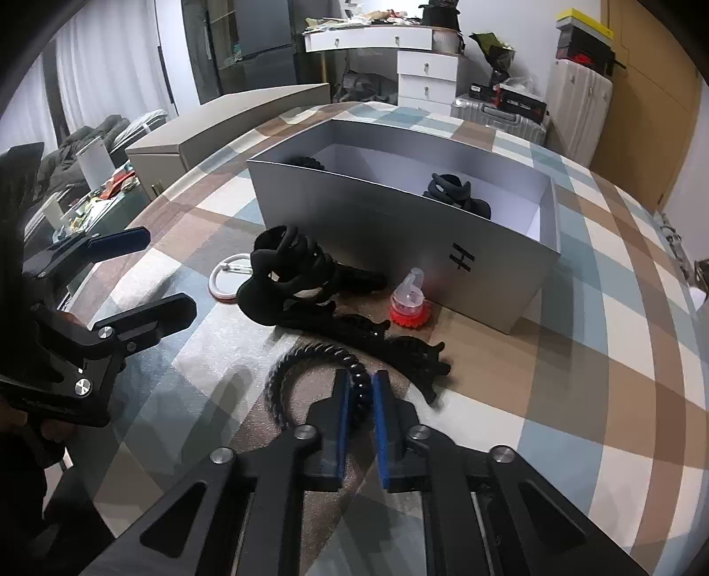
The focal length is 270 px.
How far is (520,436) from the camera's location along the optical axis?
10.9 centimetres

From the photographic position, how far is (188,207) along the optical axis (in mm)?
234

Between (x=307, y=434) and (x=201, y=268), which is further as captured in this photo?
(x=201, y=268)

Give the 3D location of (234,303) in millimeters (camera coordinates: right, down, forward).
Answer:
(-81, -3, 159)

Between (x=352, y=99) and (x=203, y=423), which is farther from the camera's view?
(x=352, y=99)

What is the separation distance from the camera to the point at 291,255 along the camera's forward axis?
11.9cm

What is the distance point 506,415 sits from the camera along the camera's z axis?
0.382 feet

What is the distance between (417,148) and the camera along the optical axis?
180 millimetres

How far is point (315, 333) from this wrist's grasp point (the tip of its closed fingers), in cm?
3.8

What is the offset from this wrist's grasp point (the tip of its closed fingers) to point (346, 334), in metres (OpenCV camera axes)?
(-0.009, -0.023, 0.006)

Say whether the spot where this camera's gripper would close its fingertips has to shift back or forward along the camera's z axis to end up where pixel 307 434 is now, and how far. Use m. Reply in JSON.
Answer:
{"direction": "back", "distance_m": 0.055}

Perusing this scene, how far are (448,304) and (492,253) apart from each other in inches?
1.82

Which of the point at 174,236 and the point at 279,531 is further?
the point at 174,236

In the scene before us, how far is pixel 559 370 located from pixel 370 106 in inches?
20.64

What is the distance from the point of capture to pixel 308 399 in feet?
0.410

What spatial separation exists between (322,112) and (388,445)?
509mm

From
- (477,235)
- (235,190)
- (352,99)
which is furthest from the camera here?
(352,99)

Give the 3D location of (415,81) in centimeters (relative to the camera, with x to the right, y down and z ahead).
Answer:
(29.3, -127.2, 112.0)

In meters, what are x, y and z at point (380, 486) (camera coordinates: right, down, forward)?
(0.008, 0.078, 0.101)

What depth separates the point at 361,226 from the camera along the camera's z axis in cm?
14.1

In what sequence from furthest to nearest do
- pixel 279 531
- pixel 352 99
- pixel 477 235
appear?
pixel 352 99 > pixel 477 235 > pixel 279 531

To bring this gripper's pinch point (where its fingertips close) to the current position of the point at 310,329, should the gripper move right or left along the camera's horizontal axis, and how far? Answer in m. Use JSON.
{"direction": "left", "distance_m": 0.029}

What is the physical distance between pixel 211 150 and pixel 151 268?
0.254 metres

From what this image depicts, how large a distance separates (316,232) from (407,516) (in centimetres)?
16.2

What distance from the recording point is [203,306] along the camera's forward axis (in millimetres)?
159

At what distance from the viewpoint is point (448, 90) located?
42.79 inches

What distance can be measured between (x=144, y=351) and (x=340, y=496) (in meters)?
0.152
